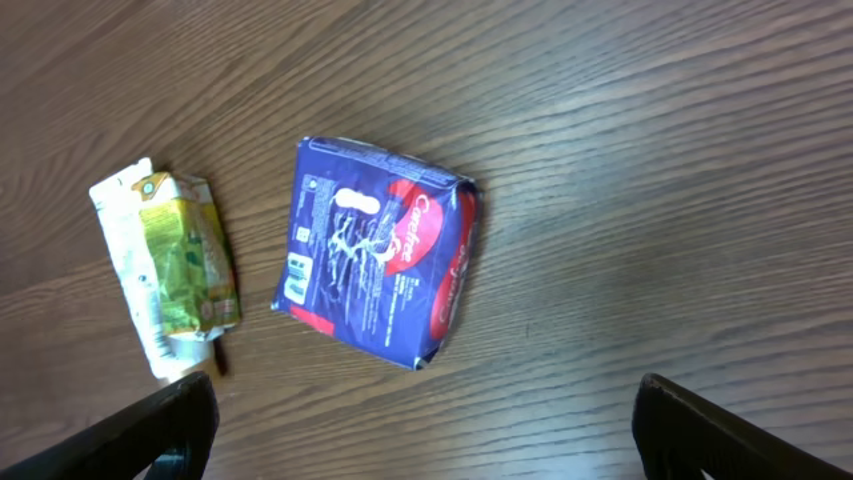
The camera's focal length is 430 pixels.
Q1. Is the purple packet at <383, 208> inside 4 inches of the manipulator's finger tips? Yes or no?
A1. no

